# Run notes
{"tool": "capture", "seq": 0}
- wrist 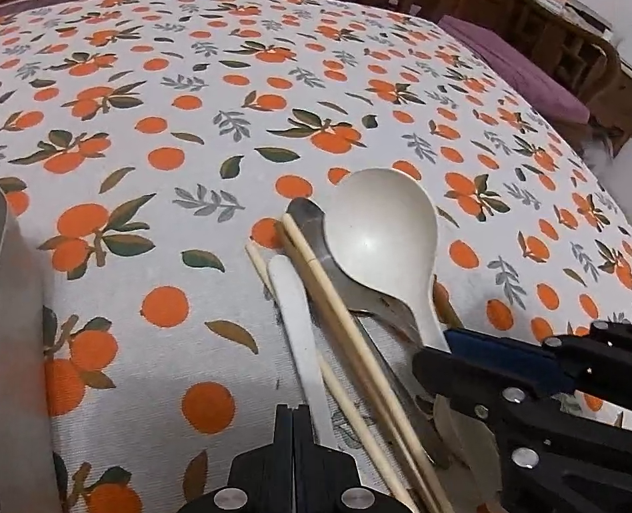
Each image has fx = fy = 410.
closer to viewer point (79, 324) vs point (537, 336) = point (79, 324)
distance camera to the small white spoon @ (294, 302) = 17.7 centimeters
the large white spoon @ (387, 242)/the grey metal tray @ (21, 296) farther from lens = the large white spoon
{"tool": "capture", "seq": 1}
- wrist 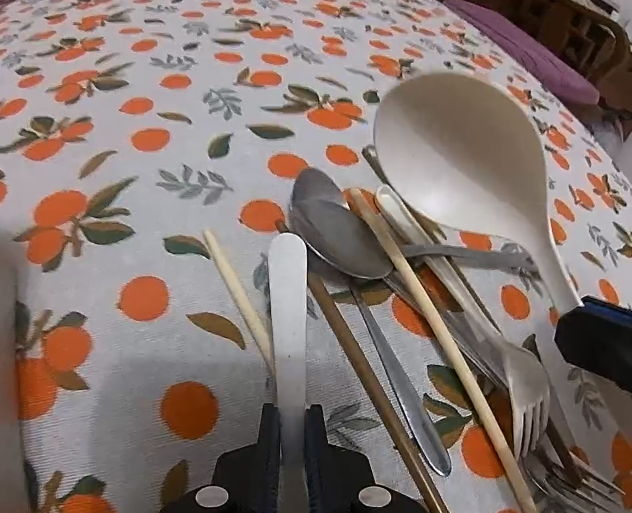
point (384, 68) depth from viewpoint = 32.3 centimeters
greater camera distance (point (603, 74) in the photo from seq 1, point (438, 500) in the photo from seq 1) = point (603, 74) in the photo from seq 1
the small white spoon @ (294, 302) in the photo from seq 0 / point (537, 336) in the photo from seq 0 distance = 14.7 centimeters
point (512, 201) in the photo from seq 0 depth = 29.5 centimeters
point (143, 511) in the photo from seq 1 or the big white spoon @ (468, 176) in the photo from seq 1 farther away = the big white spoon @ (468, 176) in the photo from seq 1
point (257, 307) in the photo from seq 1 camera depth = 16.0 centimeters
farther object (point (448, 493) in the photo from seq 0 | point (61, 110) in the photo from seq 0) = point (61, 110) in the photo from seq 0
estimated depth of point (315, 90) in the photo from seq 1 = 27.2 centimeters
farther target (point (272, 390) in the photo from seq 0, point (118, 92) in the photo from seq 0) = point (118, 92) in the photo from seq 0
